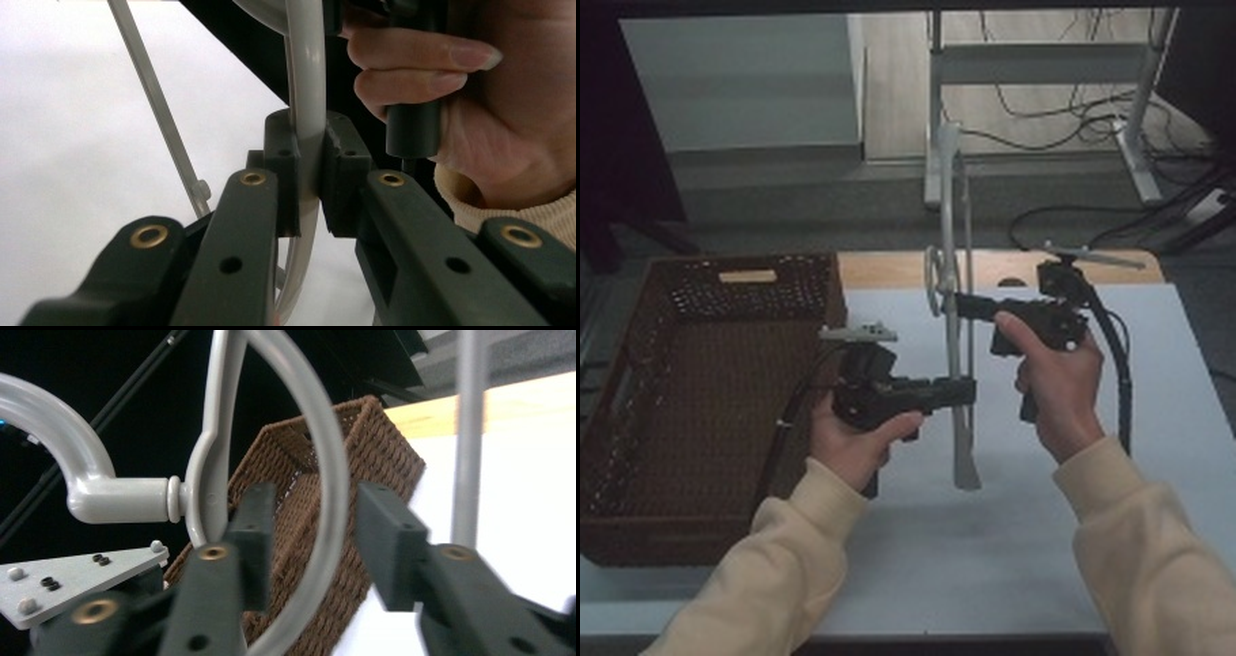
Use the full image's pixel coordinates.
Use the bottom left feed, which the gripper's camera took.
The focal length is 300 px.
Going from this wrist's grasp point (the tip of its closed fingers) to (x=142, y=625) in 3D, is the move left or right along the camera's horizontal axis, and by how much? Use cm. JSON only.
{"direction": "left", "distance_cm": 3.9}

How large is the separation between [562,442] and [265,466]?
0.404m

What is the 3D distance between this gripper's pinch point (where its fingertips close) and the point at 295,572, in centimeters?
18.2

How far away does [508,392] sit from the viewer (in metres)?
0.371

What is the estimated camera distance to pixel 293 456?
0.557 m

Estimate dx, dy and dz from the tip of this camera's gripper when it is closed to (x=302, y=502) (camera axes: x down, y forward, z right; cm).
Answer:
(1.0, 40.5, 1.7)

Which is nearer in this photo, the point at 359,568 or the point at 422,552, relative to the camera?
the point at 422,552

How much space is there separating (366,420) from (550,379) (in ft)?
0.747

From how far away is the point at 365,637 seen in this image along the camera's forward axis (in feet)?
0.976

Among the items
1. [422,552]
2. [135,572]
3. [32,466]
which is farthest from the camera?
[32,466]

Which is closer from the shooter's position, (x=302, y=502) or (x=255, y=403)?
(x=302, y=502)

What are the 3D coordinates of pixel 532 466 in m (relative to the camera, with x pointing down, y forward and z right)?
(-0.025, 0.279, 0.232)

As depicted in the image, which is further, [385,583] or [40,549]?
[40,549]

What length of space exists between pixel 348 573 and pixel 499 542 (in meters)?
0.140

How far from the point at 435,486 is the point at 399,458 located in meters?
0.053

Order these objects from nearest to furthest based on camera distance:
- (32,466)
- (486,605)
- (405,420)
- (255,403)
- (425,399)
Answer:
(486,605), (405,420), (32,466), (255,403), (425,399)

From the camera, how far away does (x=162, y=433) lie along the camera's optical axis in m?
0.878

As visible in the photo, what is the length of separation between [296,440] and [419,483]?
8.48 inches

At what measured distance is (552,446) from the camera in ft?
0.909

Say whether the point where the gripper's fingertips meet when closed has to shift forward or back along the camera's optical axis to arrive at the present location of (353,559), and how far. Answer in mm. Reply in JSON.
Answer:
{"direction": "forward", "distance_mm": 203}

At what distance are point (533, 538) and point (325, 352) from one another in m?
1.198

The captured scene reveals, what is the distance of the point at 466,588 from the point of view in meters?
0.056

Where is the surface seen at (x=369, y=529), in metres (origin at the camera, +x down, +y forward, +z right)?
(0.011, 0.091, 0.025)

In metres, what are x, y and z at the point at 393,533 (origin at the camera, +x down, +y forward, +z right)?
(0.010, 0.074, 0.026)

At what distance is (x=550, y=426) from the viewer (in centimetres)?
28.8

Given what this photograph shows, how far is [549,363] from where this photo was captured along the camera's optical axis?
3.328 ft

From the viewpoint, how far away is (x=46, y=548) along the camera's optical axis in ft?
2.668
